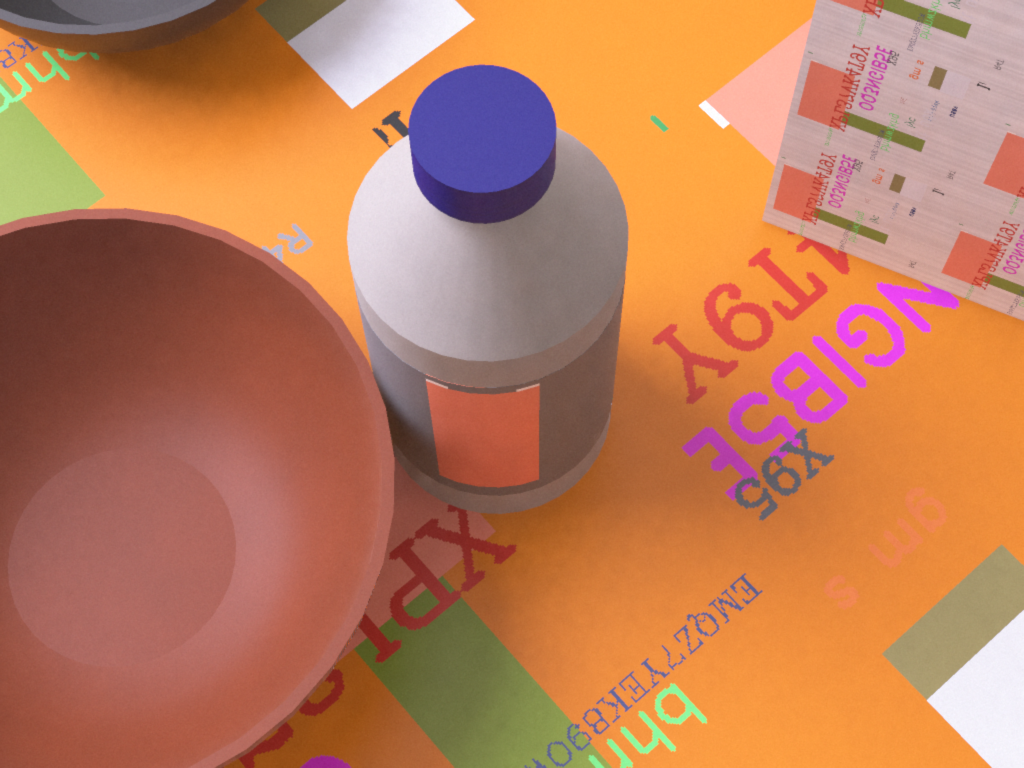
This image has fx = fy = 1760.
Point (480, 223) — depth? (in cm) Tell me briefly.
Point (480, 223) appears at a camera distance of 36.1 centimetres.
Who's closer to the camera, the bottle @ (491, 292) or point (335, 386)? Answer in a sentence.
The nearer to the camera, of the bottle @ (491, 292) and point (335, 386), is the bottle @ (491, 292).
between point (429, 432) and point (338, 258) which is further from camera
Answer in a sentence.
Checking point (429, 432) against point (338, 258), the farther from the camera turns out to be point (338, 258).
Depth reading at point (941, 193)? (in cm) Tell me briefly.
The camera depth at point (941, 193) is 46.0 centimetres.
